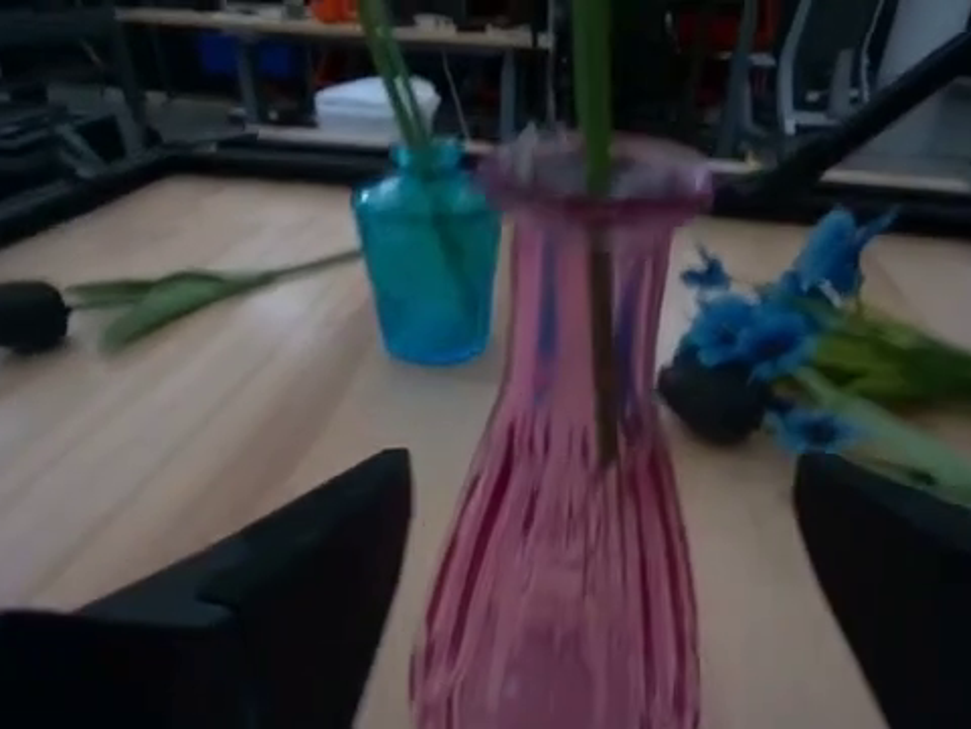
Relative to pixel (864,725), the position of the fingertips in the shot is higher.
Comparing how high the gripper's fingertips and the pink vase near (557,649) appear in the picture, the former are higher.
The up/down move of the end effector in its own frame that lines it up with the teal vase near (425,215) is 2.1 centimetres up.
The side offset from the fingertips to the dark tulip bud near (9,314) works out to 26.2 centimetres left.
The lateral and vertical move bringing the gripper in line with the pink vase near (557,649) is 1.0 centimetres left and 3.5 centimetres down.
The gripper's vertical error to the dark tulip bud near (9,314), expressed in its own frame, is 2.3 centimetres down.
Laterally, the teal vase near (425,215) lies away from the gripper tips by 6.7 centimetres left.
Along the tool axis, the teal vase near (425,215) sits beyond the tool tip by 19.3 centimetres.
